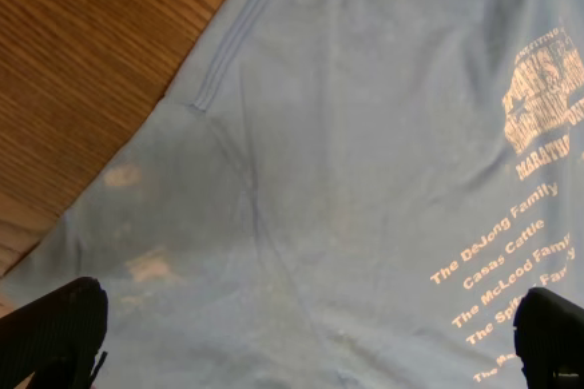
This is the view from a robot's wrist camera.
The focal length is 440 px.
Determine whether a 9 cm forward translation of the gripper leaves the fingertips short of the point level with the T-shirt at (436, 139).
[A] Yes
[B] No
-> A
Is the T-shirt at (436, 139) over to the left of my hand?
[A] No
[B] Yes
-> A
